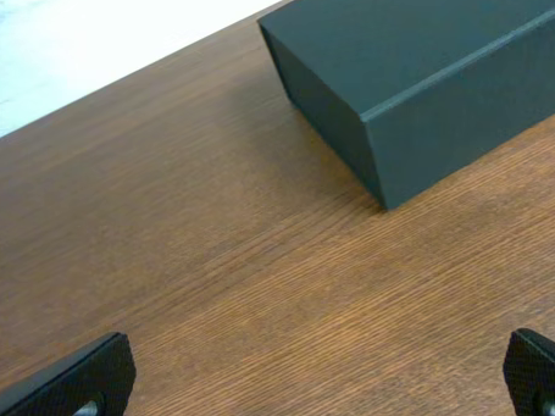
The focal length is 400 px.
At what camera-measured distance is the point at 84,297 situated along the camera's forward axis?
12.61 inches

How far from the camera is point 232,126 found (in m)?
0.400

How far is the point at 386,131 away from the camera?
21.7cm

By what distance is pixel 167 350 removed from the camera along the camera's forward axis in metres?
0.261

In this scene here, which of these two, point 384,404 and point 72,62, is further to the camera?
point 72,62

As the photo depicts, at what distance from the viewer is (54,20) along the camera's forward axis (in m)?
0.513

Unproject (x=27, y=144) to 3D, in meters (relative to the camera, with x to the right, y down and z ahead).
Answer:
(-0.315, -0.080, 0.537)

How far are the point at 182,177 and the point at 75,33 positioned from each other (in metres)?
0.298

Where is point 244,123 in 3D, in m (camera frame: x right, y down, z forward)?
(-0.031, -0.082, 0.395)

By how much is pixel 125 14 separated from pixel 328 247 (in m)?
0.442

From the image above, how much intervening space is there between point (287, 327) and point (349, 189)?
0.111 metres

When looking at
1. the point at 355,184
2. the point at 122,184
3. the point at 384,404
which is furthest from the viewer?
the point at 122,184

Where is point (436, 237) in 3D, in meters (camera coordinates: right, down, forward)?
(0.100, 0.018, 0.239)

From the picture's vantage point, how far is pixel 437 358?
0.196m

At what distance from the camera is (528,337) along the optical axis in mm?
81

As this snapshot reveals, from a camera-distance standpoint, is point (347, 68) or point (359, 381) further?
point (347, 68)

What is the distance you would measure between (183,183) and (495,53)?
0.875 ft

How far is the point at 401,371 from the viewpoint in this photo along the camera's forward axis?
19.9cm

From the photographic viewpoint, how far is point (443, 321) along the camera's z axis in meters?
0.206

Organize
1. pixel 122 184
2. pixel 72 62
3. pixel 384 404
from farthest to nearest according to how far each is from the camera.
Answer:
1. pixel 72 62
2. pixel 122 184
3. pixel 384 404

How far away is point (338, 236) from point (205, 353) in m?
0.112

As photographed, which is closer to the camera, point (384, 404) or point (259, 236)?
point (384, 404)

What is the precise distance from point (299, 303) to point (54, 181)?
337mm
